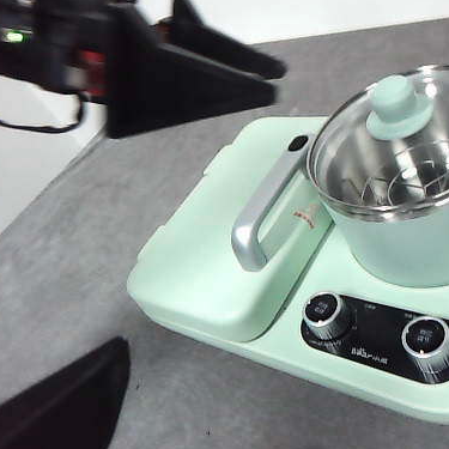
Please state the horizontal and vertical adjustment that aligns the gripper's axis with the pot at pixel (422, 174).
The gripper should go 3.6 inches right and 1.5 inches down.
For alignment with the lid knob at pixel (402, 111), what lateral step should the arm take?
It comes to 2.8 inches right.
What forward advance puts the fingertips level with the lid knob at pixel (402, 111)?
Around 10.6 inches forward.
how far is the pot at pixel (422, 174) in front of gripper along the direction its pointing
Approx. 11.1 inches.
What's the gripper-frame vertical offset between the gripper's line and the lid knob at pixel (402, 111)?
Just 0.4 inches up.
